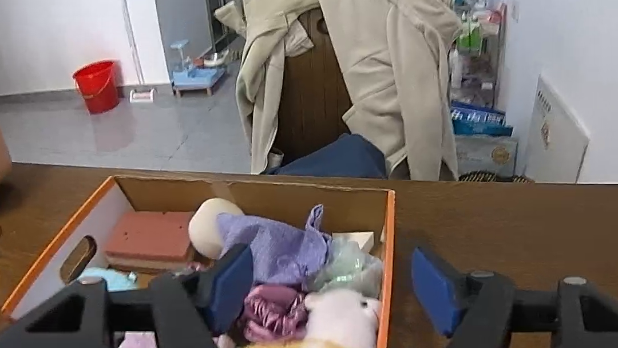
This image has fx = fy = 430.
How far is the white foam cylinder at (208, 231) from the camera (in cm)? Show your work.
Actual size ≈ 6.2 cm
Opposite edges: (196, 252), (227, 199)
Size in pixels = sqrt((227 - 196)^2 + (252 - 199)^2) = 61 px
Distance = focal length * actual size / size in pixels = 430 * 6.2 / 61 = 43.7 cm
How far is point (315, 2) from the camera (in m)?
0.942
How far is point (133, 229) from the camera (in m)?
0.422
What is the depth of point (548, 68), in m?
1.187
